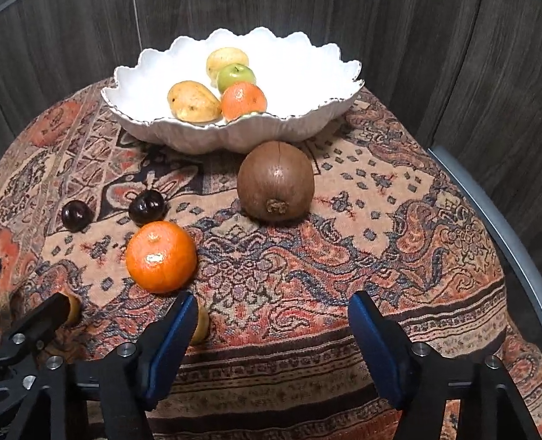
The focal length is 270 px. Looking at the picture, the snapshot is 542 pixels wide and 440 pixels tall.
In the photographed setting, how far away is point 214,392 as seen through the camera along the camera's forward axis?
0.13 metres

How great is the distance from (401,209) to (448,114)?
251 mm

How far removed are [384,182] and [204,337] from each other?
198mm

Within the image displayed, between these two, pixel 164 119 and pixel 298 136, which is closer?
pixel 164 119

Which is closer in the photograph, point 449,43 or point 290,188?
point 290,188

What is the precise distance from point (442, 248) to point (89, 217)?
298 mm

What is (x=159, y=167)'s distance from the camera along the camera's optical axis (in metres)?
0.24

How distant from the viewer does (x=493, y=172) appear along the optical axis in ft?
0.91

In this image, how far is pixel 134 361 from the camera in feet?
0.21

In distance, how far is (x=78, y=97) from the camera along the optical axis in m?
0.35

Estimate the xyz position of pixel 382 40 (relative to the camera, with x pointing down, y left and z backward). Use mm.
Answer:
(-339, -207, -392)

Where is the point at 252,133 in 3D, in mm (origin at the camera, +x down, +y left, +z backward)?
(-63, 14, -188)

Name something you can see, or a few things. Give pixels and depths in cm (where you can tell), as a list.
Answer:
- kiwi (274,187): 17.2 cm
- grey rail (522,272)
- white scalloped bowl (303,123): 20.3 cm

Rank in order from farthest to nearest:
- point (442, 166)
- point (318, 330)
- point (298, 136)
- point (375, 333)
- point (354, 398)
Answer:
1. point (442, 166)
2. point (298, 136)
3. point (318, 330)
4. point (354, 398)
5. point (375, 333)

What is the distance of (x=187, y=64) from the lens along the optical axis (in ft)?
1.08

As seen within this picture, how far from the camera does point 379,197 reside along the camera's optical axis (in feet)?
0.72

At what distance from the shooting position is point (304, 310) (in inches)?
6.30

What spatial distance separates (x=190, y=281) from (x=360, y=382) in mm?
124
